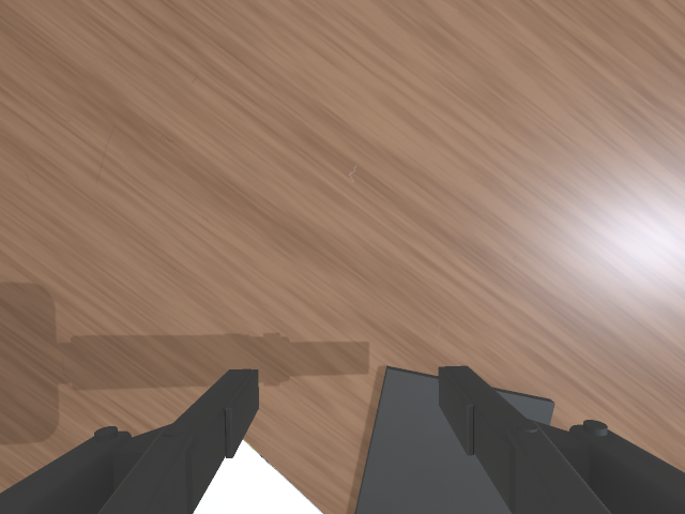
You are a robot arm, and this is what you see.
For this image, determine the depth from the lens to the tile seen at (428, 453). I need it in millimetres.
About 172mm.
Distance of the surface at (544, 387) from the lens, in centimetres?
17.4cm, roughly.
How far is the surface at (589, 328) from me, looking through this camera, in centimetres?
Approximately 17.2cm.
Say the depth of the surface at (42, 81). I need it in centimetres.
I'd say 16.7cm.
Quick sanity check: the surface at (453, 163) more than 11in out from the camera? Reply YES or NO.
NO
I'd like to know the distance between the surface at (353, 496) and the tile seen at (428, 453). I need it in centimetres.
roughly 4.0cm
